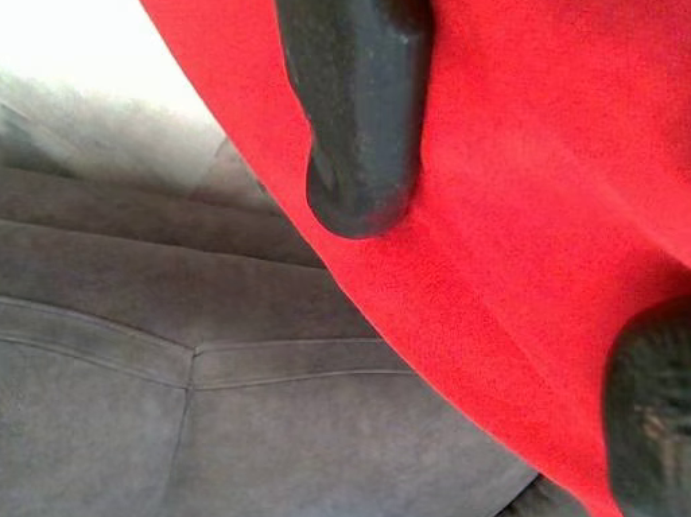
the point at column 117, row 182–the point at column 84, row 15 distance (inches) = 9.2
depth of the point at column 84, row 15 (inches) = 25.8
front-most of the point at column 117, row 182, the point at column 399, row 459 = point at column 399, row 459
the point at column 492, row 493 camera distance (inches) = 27.7
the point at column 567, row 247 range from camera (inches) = 2.4
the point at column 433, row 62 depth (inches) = 2.3
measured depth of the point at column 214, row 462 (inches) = 22.4
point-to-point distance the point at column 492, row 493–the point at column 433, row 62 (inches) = 29.6
